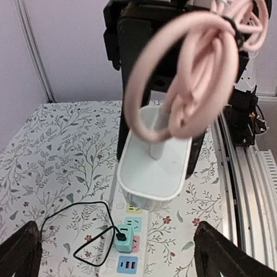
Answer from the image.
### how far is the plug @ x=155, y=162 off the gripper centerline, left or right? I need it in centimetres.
The sideways correction needed to align the end effector with the plug @ x=155, y=162 is 1.5 centimetres to the right.

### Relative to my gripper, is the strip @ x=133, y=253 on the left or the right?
Compared with the jaws, the strip @ x=133, y=253 is off to the right.

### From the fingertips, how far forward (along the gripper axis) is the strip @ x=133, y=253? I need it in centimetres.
In the gripper's forward direction, the gap from the tips to the strip @ x=133, y=253 measures 13.9 centimetres.

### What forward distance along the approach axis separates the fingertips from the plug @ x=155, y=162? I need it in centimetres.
To be level with the plug @ x=155, y=162, the gripper must still advance 0.7 centimetres.

